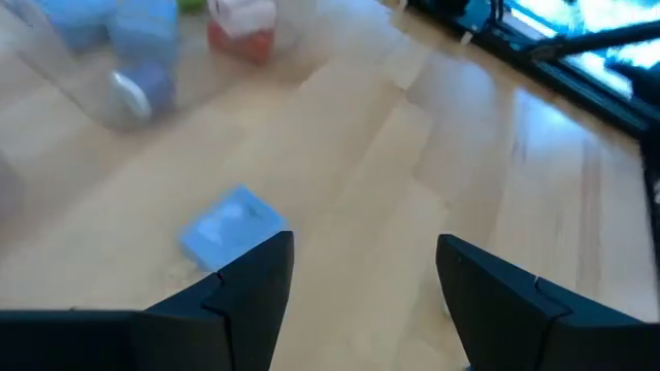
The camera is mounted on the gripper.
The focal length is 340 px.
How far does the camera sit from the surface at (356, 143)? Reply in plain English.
The surface at (356, 143) sits 32.3cm from the camera.
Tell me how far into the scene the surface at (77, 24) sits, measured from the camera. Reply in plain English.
The estimated depth of the surface at (77, 24) from the camera is 26.5cm.
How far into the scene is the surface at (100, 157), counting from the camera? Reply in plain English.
Looking through the camera, the surface at (100, 157) is about 24.2cm away.
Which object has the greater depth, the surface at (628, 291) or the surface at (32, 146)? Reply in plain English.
Seen from the camera, of the surface at (628, 291) and the surface at (32, 146) the further one is the surface at (628, 291).
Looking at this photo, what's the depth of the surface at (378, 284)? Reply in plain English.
The distance between the lens and the surface at (378, 284) is 25.2cm.
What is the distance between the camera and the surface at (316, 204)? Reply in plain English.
By my estimate, the surface at (316, 204) is 27.4cm from the camera.
